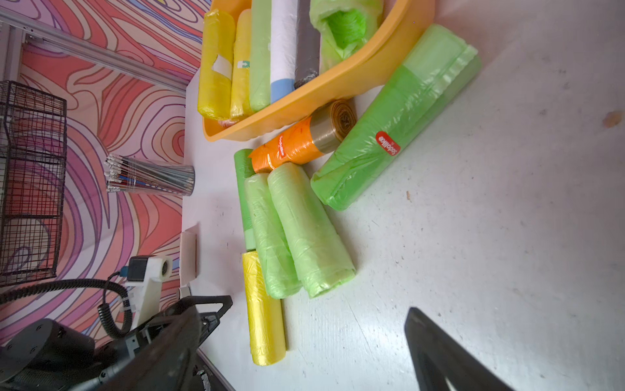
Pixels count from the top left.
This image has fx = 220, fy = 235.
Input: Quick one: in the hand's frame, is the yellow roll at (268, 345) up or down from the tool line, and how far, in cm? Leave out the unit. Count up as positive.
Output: -19.7
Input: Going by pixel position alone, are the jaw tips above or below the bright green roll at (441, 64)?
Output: below
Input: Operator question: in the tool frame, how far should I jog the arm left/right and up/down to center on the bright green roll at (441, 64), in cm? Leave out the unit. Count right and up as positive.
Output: [9.1, 9.5]
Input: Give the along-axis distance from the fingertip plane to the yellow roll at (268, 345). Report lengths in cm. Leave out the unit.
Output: 10.7
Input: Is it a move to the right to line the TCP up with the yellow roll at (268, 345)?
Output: no
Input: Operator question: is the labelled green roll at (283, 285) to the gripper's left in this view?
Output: yes
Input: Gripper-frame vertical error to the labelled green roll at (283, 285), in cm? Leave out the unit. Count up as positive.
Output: -11.0
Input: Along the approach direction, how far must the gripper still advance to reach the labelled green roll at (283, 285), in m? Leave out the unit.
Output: 0.118
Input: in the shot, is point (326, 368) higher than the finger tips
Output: no
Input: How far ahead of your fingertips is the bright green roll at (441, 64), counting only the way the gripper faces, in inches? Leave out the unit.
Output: 4.1
